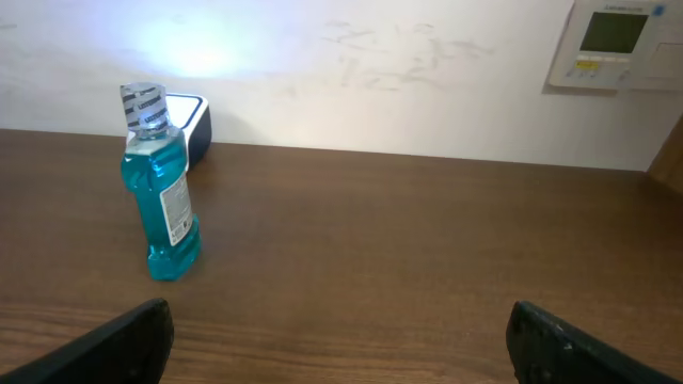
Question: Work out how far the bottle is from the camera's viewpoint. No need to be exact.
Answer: 27 centimetres

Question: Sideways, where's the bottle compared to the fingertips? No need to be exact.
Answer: 15 centimetres left

